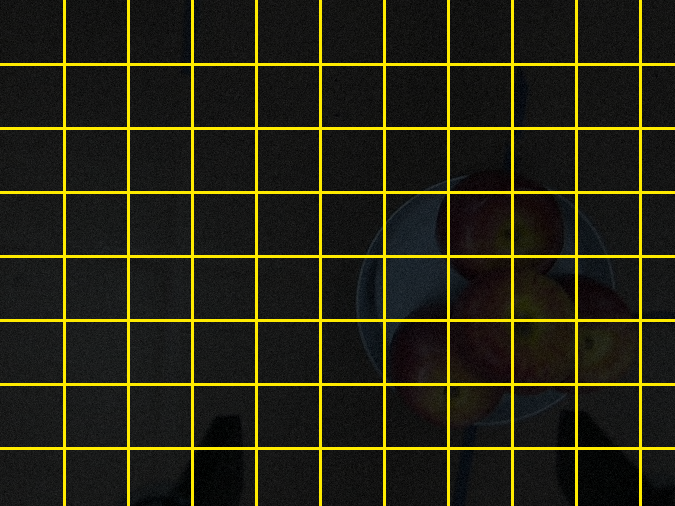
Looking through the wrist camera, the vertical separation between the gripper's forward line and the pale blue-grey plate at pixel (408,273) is 0.011 m up.
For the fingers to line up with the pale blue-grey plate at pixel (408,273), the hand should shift 0.022 m to the right.
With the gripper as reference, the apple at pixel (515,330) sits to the right.
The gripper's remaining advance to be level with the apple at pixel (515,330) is 0.116 m.
